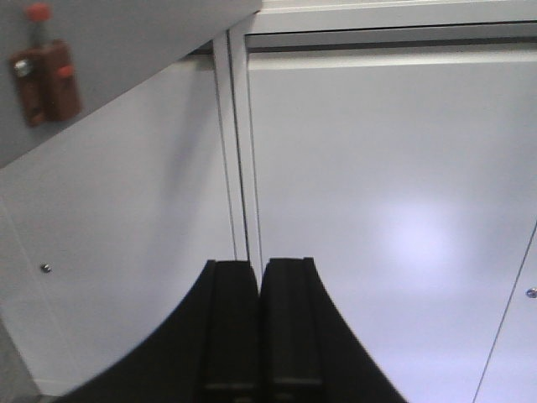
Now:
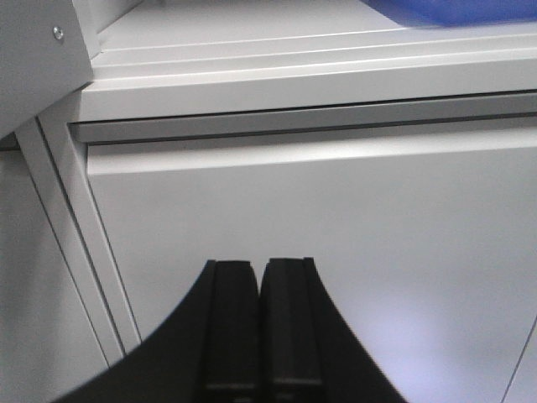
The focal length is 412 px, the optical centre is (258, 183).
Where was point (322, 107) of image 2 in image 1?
[400, 27]
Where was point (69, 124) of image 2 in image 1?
[245, 35]
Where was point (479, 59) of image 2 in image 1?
out of view
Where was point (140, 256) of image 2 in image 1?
[270, 131]
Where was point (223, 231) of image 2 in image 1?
[326, 114]
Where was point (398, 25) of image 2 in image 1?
out of view
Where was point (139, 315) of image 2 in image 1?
[262, 177]
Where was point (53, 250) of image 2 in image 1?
[217, 124]
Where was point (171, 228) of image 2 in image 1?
[293, 111]
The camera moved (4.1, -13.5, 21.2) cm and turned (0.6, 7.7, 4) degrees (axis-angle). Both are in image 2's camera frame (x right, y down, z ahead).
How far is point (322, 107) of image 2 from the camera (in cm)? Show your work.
In image 1: (400, 27)
Lens distortion: small
With the camera's turn undone = (400, 27) rotated by (-0.6, -7.7, -4) degrees = (330, 30)
Shift in y = 30 − 107 = -77 px
Pixels from centre = 30 − 183 = -153 px
Depth = (focal length × move down − pixels from centre × move ahead) ÷ shift = (412 × (-13.5) − (-153) × 21.2) ÷ (-77) = (-5562 − (-3243.6)) ÷ (-77) = -2318.4 ÷ (-77) = 30.1 cm
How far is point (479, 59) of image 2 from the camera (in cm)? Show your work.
In image 1: out of view, so can't triangulate
Estimated depth ≈ 29.0 cm
